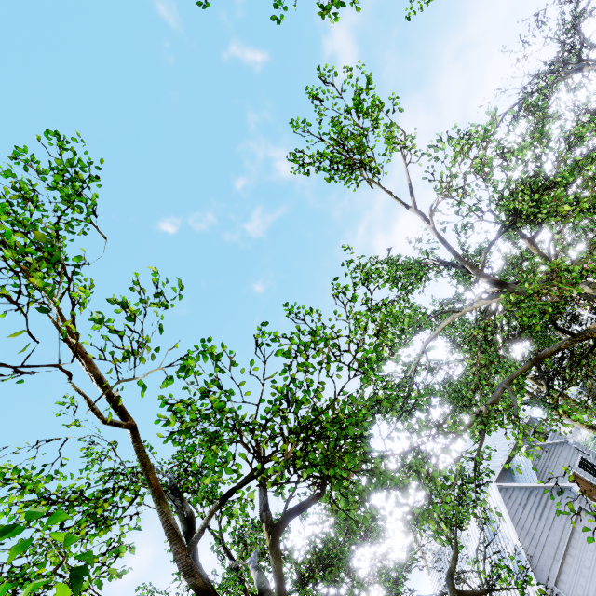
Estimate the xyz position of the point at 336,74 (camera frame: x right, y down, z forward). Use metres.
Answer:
(1.25, -7.24, 9.63)

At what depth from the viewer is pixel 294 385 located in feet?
19.3

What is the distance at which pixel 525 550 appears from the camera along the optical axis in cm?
1546

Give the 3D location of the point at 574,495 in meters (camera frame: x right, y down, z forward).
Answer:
(16.10, 11.54, 17.38)

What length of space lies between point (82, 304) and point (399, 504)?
23.7ft

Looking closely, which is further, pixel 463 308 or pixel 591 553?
pixel 591 553

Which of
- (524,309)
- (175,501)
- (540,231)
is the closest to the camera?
(175,501)

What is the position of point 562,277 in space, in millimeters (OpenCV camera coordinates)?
(6654, -526, 7484)

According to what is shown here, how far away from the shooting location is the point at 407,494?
190 inches

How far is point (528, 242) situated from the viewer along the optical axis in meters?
10.0

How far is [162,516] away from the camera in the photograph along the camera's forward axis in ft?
17.9

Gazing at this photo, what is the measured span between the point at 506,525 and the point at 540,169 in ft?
60.7

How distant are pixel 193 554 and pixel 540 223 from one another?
1400 cm

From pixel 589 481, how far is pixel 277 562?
30.0 metres

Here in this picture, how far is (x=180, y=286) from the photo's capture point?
4.28 metres

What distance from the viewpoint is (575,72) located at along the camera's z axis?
3728 cm

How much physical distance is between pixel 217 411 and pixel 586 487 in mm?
31128

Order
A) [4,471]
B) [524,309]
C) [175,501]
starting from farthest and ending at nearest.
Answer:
1. [524,309]
2. [175,501]
3. [4,471]

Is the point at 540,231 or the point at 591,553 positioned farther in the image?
the point at 591,553

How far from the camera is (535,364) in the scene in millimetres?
9172

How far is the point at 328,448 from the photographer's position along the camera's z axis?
21.3 feet

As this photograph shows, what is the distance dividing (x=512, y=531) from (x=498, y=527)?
92cm

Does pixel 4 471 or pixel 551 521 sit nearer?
pixel 4 471
